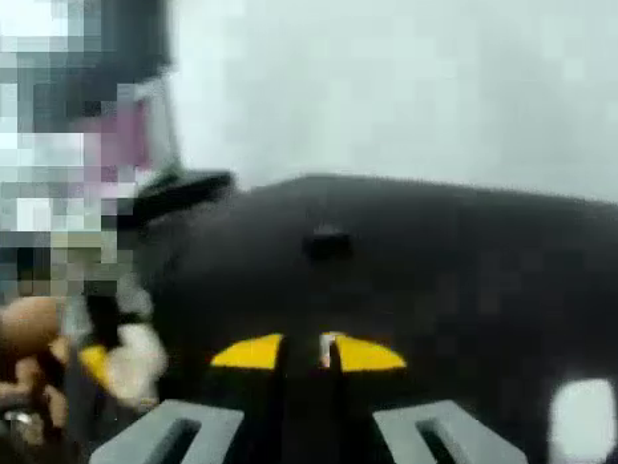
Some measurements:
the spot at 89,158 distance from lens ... 62.5 centimeters
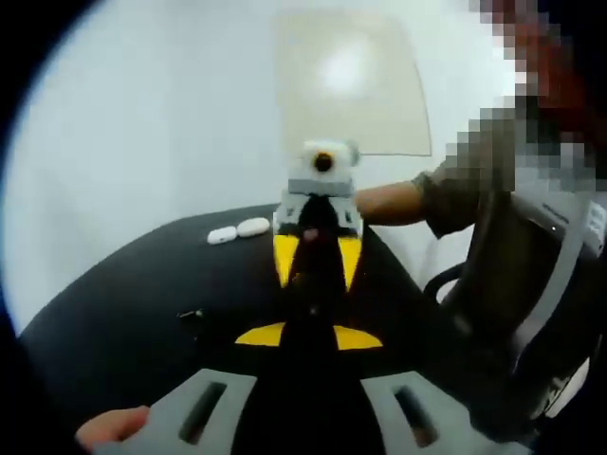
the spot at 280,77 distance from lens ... 54.4 centimeters
